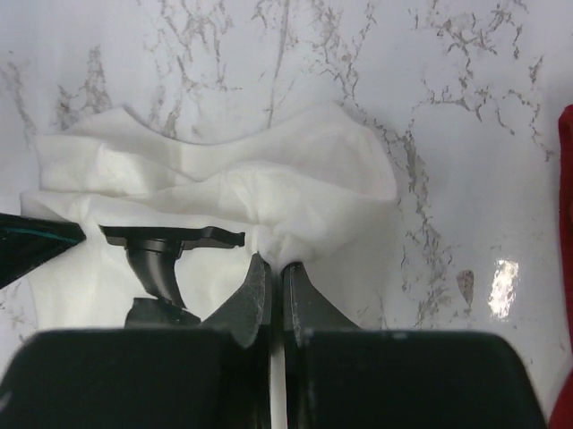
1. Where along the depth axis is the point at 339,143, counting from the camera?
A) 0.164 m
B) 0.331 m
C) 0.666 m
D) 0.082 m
A
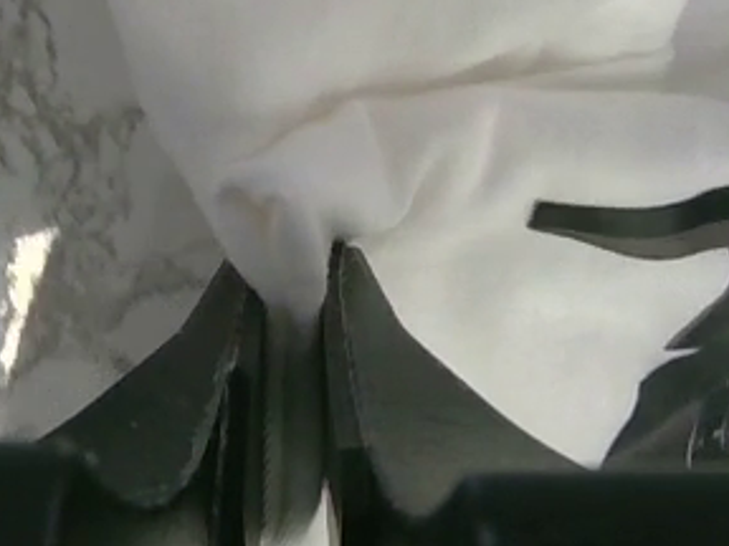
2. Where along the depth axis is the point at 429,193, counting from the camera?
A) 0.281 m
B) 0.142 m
B
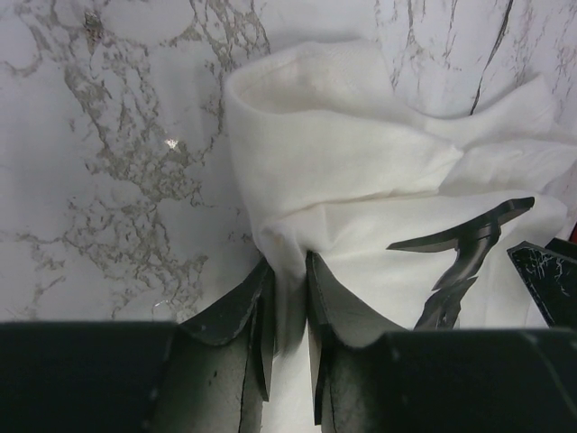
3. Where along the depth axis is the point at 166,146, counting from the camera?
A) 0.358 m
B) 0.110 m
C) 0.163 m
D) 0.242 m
B
